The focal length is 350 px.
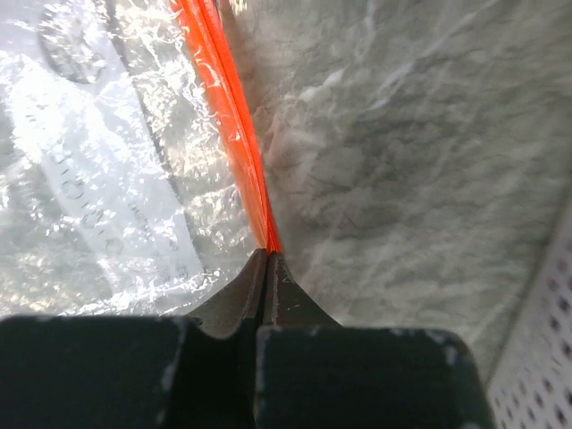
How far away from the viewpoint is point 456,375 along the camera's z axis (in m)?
0.031

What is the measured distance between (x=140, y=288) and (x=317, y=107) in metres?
0.130

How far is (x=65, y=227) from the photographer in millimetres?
168

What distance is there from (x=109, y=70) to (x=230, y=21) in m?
0.050

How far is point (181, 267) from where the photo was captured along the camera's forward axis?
178 millimetres

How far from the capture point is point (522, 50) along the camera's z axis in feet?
0.419

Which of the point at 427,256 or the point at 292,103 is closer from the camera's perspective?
the point at 292,103

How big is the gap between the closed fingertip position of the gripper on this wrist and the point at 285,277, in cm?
3.9

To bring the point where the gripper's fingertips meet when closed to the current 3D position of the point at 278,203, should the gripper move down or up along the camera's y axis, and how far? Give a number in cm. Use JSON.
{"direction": "up", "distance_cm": 2.4}

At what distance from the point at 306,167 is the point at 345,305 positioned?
0.269ft

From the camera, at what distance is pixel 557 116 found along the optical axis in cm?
13.9

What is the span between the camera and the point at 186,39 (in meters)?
0.127

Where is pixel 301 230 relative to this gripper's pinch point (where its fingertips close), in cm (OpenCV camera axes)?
(1.4, -1.1, 1.7)

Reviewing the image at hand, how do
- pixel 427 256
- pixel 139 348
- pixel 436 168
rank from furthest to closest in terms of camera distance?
pixel 427 256
pixel 436 168
pixel 139 348

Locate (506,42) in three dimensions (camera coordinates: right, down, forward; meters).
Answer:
(0.081, -0.064, 0.127)

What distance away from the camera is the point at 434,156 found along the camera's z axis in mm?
148

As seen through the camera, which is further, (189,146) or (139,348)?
(189,146)

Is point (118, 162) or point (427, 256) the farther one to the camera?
point (427, 256)

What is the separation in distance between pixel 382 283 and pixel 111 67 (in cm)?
15.7

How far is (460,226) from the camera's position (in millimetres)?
164

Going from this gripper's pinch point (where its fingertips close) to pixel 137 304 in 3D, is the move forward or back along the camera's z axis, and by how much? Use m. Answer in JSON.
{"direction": "forward", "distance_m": 0.042}

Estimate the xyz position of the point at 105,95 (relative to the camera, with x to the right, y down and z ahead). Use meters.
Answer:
(-0.071, -0.048, 0.138)

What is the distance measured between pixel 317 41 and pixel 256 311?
99 mm

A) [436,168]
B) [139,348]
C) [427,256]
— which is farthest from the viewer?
[427,256]

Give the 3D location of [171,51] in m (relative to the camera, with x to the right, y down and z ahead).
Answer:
(-0.042, -0.062, 0.130)

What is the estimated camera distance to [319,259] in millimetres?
175

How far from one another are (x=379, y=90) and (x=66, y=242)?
0.531 ft
